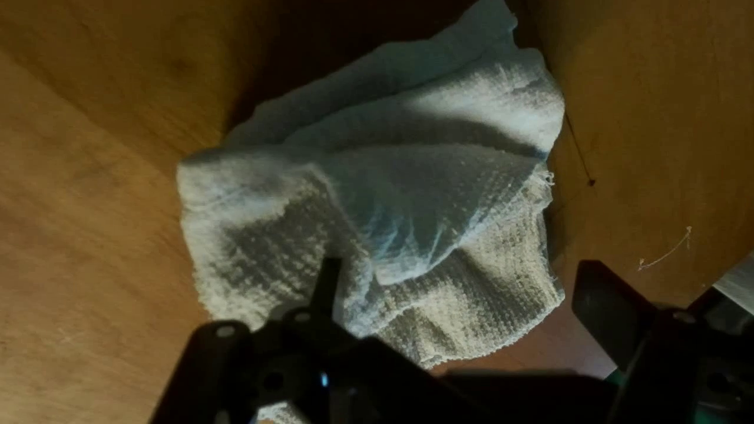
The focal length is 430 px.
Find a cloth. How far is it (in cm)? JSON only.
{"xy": [412, 201], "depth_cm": 15.5}
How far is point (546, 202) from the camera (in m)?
0.213
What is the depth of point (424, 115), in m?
0.157
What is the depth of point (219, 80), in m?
0.149
